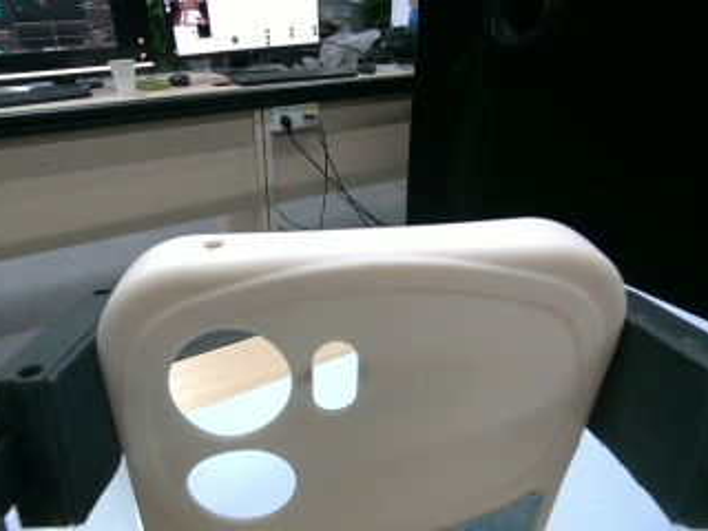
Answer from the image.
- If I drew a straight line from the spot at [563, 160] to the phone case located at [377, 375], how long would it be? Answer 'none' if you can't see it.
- 128.4 centimetres.
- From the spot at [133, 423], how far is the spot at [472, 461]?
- 5.8 centimetres.
